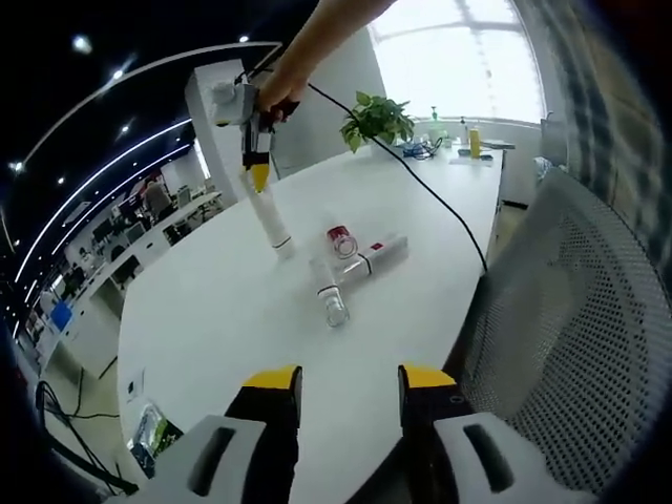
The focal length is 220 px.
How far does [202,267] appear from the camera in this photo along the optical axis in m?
0.514

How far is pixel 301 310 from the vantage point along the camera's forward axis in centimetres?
30.0

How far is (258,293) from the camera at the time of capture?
355mm

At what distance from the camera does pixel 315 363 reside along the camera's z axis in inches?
8.87

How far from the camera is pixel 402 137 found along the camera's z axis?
0.978m

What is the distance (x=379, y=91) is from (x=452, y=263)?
2.608 metres

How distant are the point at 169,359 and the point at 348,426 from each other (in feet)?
1.062

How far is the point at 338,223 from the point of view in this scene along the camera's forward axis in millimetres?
497

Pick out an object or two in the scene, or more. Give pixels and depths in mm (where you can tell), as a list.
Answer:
- potted plant [376,118]: 868 mm
- small red-marked jar [341,242]: 372 mm
- white table [210,315]: 337 mm
- tall white tube [269,218]: 374 mm
- grey mesh chair [557,315]
- clear bottle [332,296]

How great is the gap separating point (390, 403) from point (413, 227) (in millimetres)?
320

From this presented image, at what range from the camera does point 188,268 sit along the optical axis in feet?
1.780

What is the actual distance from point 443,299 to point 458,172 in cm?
57.6

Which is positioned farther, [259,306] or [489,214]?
[489,214]

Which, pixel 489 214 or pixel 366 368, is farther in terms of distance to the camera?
pixel 489 214

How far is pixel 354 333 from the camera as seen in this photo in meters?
0.248

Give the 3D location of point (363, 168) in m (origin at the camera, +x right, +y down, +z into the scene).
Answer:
(0.077, -0.429, 0.914)

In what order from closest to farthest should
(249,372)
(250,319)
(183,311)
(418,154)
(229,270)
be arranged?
(249,372) < (250,319) < (183,311) < (229,270) < (418,154)

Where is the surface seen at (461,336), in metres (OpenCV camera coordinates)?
(0.126, 0.078, 0.211)
